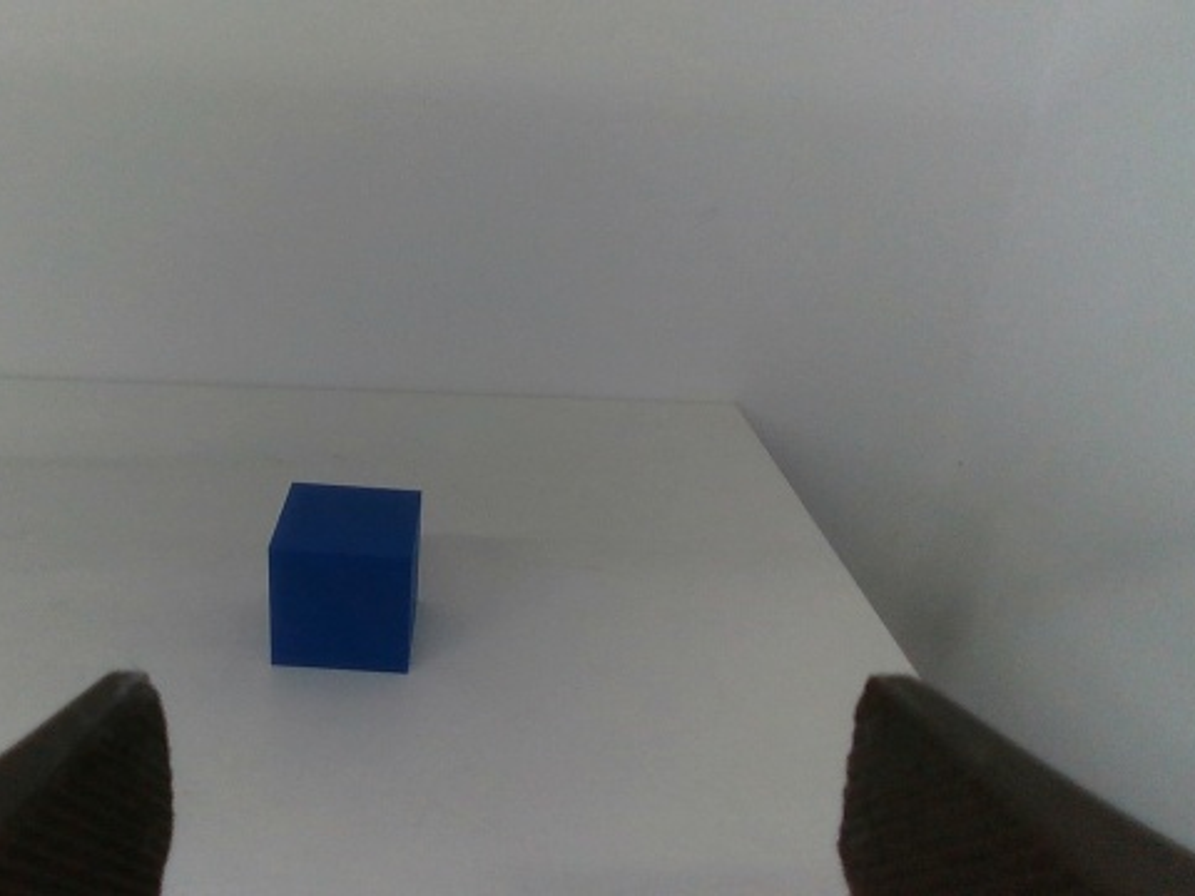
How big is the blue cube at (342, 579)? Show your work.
Real size: about 6.9 cm
Opposite edges: (337, 667), (349, 486)
Apparent size = sqrt((349 - 337)^2 + (667 - 486)^2) = 181 px
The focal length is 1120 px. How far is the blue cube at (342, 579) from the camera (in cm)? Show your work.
Depth = focal length * real size / apparent size = 1120 * 6.9 / 181 = 42.7 cm
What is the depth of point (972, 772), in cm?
9.4
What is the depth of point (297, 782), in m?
0.363
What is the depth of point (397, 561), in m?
0.394
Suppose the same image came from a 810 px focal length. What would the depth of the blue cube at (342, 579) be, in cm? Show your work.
Depth = focal length * real size / apparent size = 810 * 6.9 / 181 = 30.9 cm
